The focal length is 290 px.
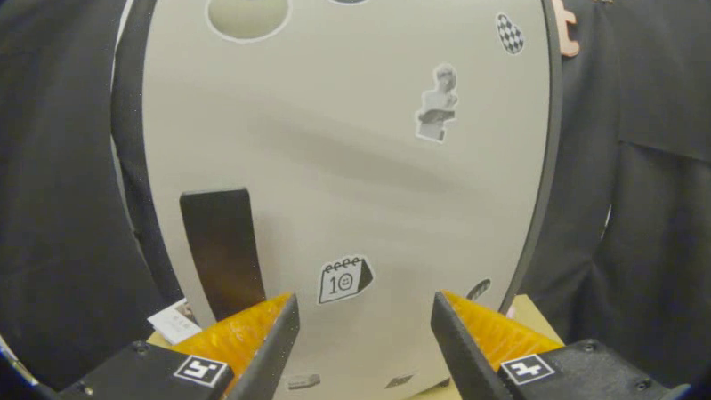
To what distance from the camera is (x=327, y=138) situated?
6.63 inches

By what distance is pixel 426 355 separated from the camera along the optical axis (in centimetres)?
34.6

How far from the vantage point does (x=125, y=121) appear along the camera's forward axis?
2.156ft

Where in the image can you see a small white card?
(174, 320)

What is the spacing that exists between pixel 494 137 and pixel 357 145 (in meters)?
0.145

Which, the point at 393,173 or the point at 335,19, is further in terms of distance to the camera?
the point at 393,173

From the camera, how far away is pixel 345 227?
19.7cm

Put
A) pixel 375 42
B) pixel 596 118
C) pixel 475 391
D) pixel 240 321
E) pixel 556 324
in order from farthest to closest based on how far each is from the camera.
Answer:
pixel 556 324 → pixel 596 118 → pixel 375 42 → pixel 240 321 → pixel 475 391

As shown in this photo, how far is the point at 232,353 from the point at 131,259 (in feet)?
2.991

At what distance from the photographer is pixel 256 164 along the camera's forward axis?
0.498 ft

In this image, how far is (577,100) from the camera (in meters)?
0.753

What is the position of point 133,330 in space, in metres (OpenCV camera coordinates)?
(-0.736, 0.503, 0.660)

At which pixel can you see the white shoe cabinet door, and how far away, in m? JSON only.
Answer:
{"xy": [350, 156], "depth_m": 0.180}

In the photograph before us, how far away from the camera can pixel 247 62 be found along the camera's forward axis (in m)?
0.129

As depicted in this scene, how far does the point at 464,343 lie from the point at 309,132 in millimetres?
145

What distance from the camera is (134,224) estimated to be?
747 millimetres

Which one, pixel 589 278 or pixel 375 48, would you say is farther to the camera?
pixel 589 278

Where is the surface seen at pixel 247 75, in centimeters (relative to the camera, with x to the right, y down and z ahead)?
(-5.6, -7.4, 13.2)

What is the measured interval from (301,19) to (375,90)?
0.070 m
